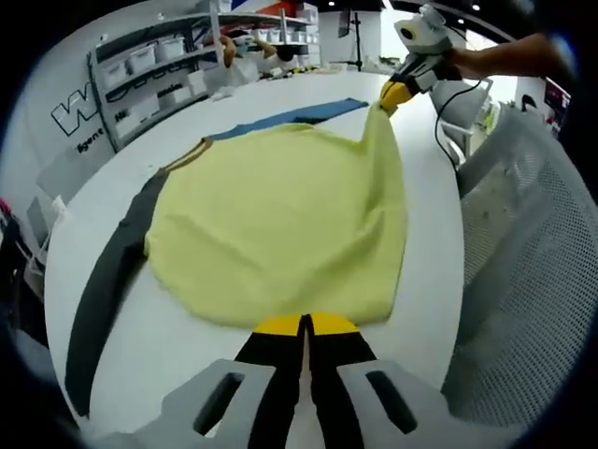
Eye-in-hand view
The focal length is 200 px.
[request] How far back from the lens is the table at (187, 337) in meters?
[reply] approximately 0.123 metres
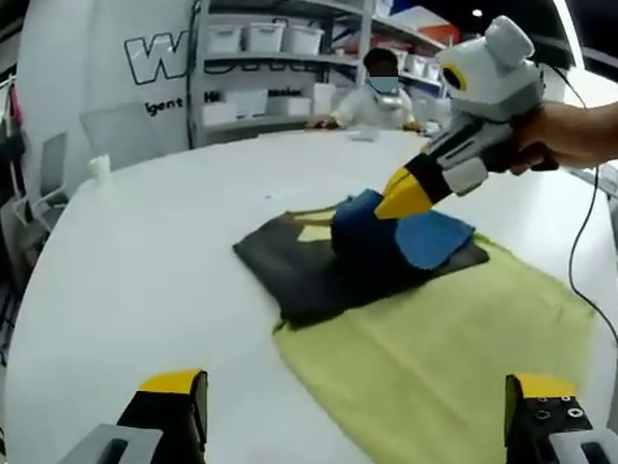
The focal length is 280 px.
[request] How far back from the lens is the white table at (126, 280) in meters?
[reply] approximately 0.290 metres
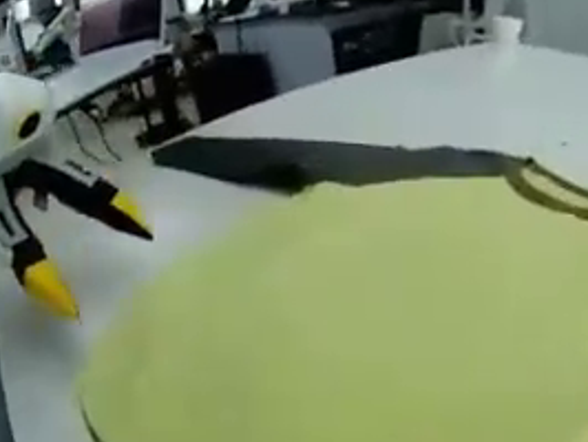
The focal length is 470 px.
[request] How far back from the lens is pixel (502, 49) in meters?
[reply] approximately 0.936 metres
